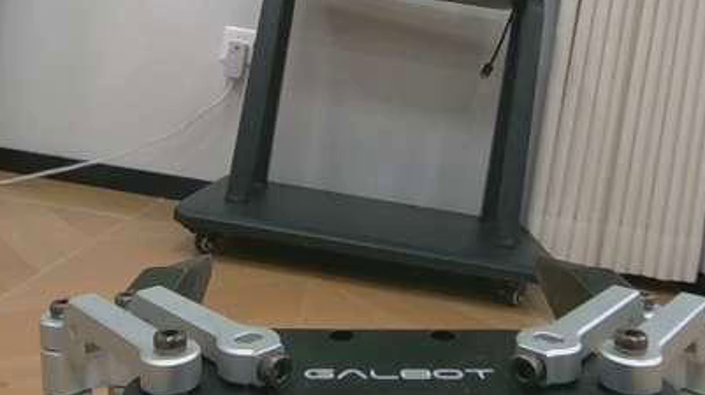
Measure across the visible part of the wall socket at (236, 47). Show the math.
Actual size ≈ 12.4 cm
Edges: (229, 78), (241, 29)
Size in the image = sqrt((241 - 229)^2 + (78 - 29)^2) = 50 px
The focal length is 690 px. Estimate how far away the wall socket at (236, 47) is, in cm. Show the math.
Depth = focal length * actual size / size in the image = 690 * 12.4 / 50 = 171.1 cm
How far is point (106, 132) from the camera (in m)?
1.68
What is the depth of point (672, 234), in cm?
148.5
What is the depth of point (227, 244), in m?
1.35
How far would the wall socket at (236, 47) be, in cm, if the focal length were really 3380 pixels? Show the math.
Depth = focal length * actual size / size in the image = 3380 * 12.4 / 50 = 838.2 cm
